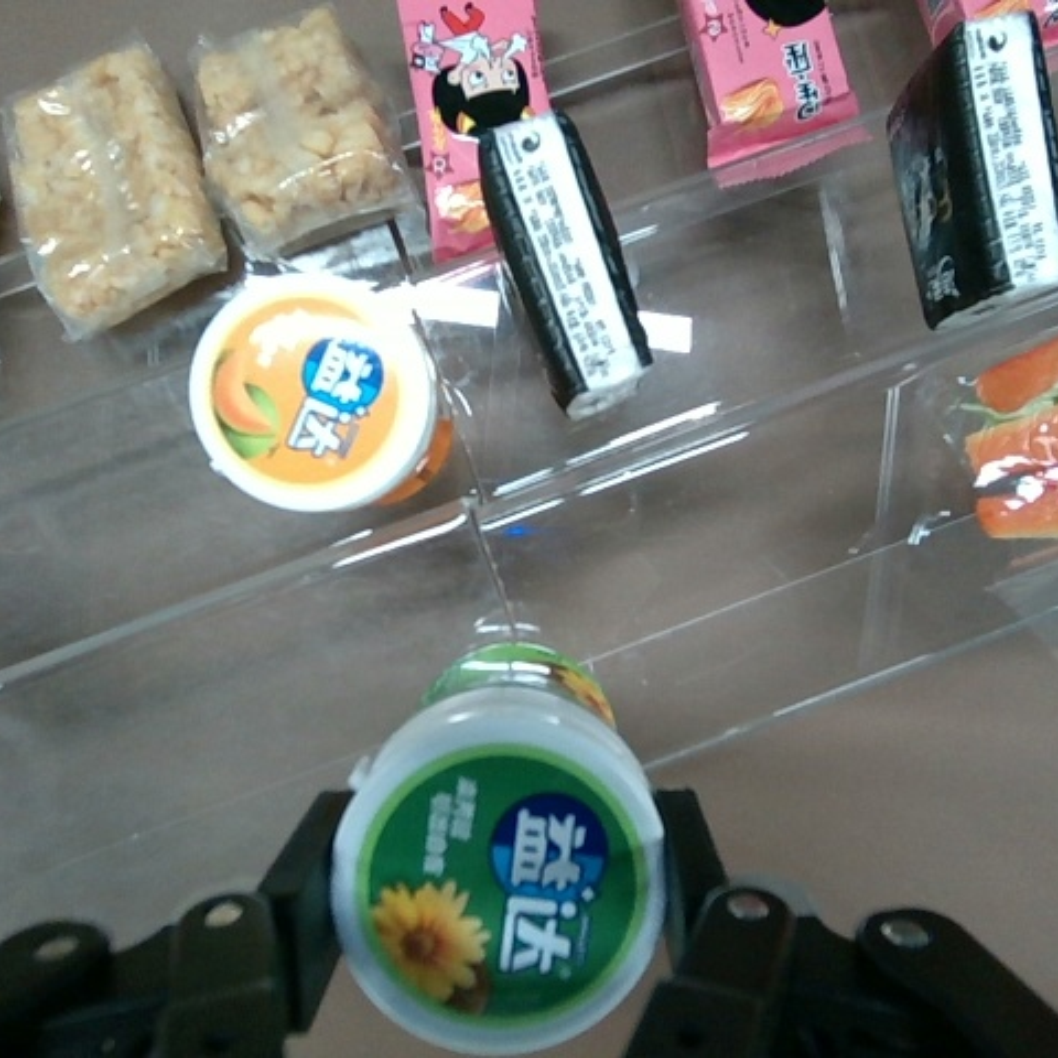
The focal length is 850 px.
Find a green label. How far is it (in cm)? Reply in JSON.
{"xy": [505, 887], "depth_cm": 13.2}
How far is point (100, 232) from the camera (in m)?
0.315
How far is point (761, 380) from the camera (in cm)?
36.7
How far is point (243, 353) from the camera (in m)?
0.191
